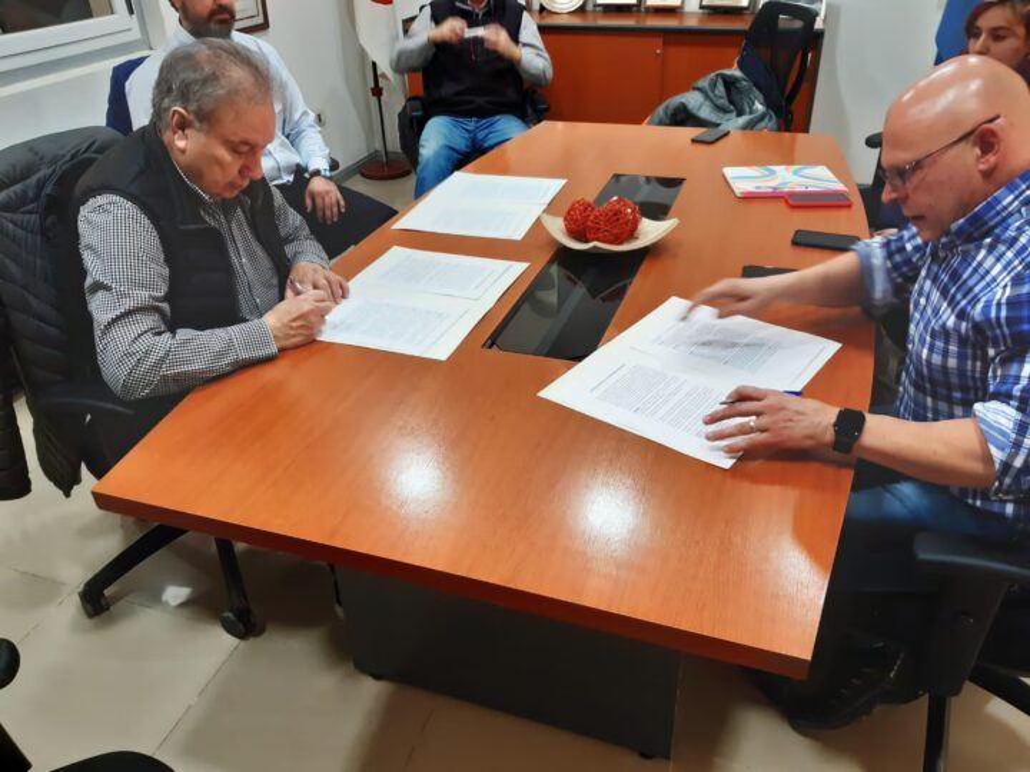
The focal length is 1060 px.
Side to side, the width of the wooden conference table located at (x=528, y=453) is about 1.21m.
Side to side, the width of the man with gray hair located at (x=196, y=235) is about 0.46m.
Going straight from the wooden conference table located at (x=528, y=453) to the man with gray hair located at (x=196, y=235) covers 0.83m.
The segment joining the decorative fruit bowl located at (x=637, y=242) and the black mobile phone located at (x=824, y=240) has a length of 0.42m.
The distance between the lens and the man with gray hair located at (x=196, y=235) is 2.04m.
